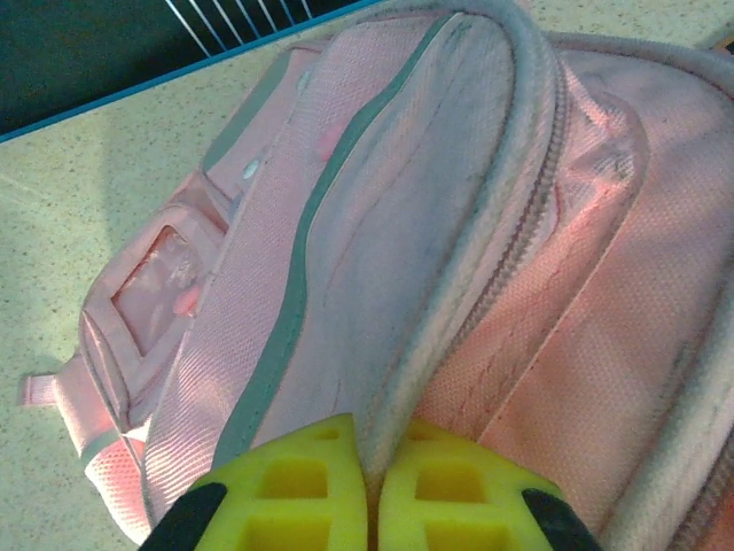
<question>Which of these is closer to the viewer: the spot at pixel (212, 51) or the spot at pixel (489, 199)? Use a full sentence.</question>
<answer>Weighing the spot at pixel (212, 51) against the spot at pixel (489, 199) for camera distance, the nearer is the spot at pixel (489, 199).</answer>
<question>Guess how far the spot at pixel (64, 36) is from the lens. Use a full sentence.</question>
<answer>The picture puts the spot at pixel (64, 36) at a depth of 0.402 meters.</answer>
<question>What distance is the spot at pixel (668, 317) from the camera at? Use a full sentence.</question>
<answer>In camera coordinates, the spot at pixel (668, 317) has a depth of 0.091 meters.</answer>
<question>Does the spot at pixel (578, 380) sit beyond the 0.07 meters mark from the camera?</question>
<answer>Yes.</answer>
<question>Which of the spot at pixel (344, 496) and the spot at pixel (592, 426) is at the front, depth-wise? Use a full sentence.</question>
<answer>Between the spot at pixel (344, 496) and the spot at pixel (592, 426), the one that comes first in depth is the spot at pixel (344, 496).</answer>
